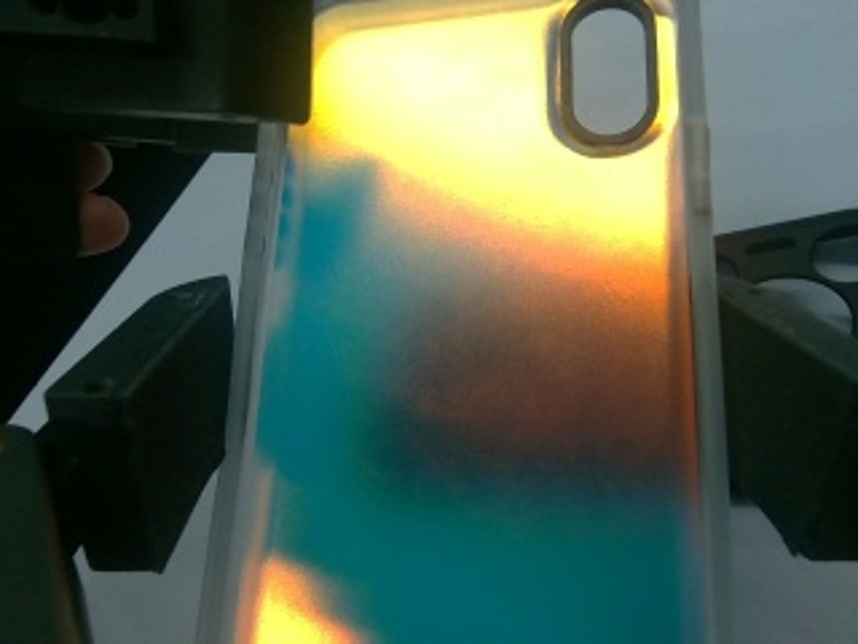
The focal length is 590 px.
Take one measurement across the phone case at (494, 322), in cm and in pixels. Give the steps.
Real span ≈ 6.7 cm
Opposite edges: (239, 322), (714, 322)
Span in pixels = 714 - 239 = 475 px
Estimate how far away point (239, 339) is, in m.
0.085
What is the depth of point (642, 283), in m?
0.080
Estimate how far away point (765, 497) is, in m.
0.077
